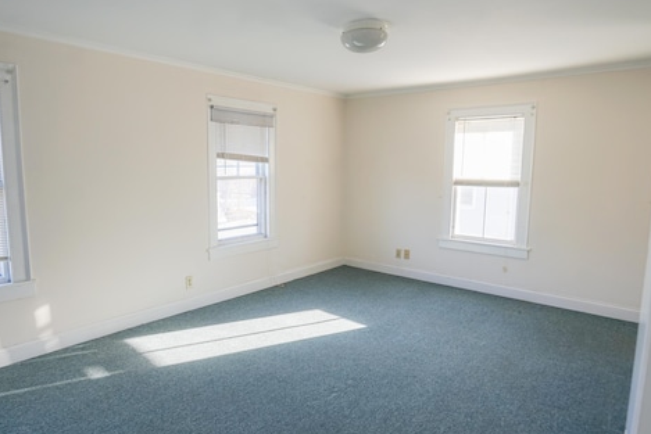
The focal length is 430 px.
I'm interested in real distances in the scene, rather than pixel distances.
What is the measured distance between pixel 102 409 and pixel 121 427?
0.82 feet

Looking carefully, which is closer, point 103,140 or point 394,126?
point 103,140

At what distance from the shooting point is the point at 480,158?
4.84m

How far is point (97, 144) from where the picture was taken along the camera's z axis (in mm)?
3299

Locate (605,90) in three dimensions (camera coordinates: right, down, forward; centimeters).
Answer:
(254, -115, 408)

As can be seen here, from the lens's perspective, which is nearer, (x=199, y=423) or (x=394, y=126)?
(x=199, y=423)

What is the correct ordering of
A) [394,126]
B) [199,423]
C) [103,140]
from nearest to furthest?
[199,423], [103,140], [394,126]

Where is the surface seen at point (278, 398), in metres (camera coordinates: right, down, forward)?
(-0.29, 1.12, 2.64)

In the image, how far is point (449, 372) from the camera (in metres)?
3.05

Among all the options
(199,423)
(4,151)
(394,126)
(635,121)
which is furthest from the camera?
(394,126)

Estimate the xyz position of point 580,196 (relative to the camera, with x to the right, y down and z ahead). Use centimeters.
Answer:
(244, -20, 429)

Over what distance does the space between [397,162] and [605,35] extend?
2.62 metres

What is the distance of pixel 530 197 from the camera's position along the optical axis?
4.55 metres

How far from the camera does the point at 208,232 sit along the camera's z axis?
13.9ft

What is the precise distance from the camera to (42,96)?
295cm

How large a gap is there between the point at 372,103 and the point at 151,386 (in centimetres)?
418

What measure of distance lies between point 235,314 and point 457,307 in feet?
7.22

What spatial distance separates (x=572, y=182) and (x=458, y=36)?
213 centimetres

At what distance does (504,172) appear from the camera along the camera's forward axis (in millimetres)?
4693

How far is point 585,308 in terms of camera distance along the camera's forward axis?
14.3 ft

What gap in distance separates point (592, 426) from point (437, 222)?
9.58ft

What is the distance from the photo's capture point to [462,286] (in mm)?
5046

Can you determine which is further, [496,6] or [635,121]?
[635,121]
